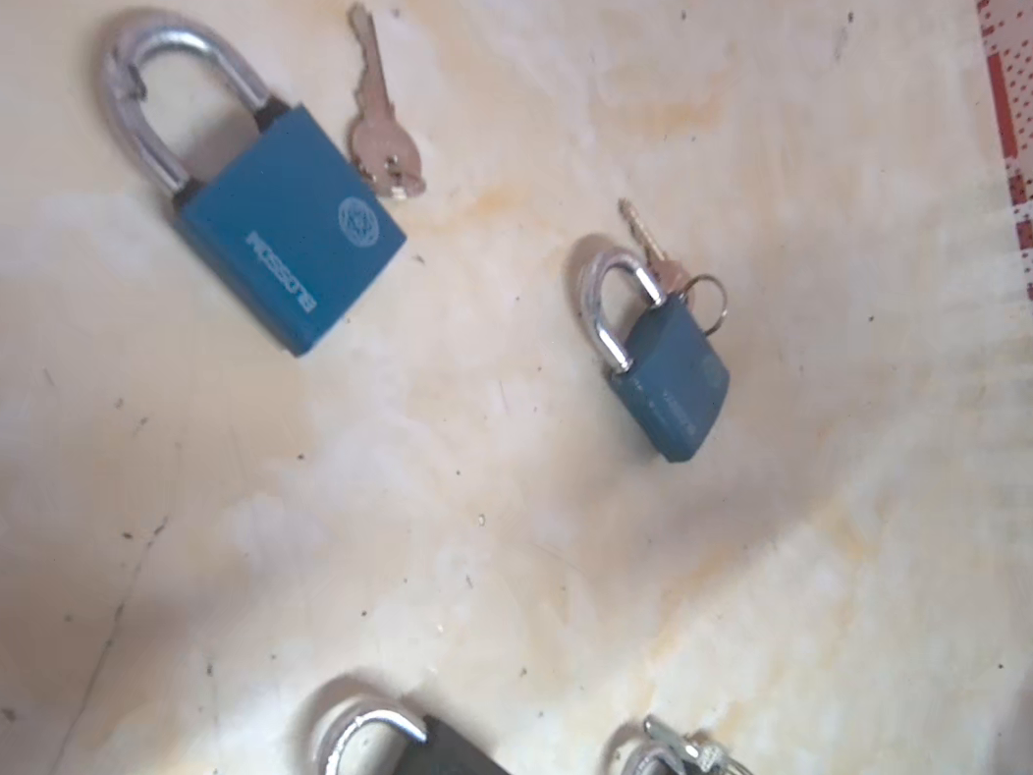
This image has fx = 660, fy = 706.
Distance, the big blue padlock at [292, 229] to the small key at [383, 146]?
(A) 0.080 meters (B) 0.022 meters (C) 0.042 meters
(C)
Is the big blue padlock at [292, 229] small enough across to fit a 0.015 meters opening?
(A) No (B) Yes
(A)
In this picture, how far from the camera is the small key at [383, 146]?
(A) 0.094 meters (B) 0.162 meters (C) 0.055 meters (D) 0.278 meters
(B)
